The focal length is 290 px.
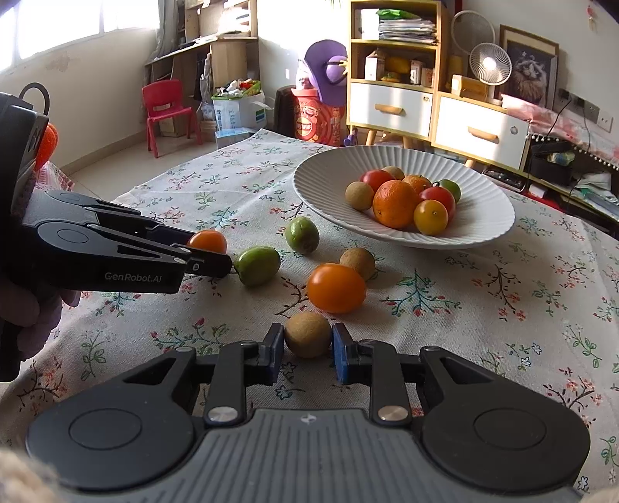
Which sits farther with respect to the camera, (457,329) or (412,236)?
(412,236)

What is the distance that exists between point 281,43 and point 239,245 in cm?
169.3

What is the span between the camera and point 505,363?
137mm

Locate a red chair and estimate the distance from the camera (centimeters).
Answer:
(166, 112), 156.8 centimeters

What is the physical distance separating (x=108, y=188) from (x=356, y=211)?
1518 mm

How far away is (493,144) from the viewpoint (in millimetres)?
838

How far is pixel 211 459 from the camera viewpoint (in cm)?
4.1

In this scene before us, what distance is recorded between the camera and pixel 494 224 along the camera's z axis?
0.651ft

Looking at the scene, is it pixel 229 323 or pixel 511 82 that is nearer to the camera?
pixel 229 323

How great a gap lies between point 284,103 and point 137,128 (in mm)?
1507

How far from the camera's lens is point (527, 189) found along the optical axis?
33.64 inches

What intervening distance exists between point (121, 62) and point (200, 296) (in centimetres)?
251.0

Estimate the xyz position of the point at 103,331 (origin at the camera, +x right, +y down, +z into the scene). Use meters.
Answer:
(-0.146, 0.049, 0.165)

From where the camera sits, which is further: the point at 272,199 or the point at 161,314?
the point at 272,199

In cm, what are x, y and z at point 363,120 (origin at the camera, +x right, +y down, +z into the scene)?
(24.2, -61.3, 111.4)

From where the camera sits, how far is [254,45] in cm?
144.1

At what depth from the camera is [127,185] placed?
1.23m

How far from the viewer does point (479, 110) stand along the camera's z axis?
798 mm

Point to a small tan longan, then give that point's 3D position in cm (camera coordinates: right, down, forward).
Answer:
(308,334), at (0.1, 3.5, 13.8)
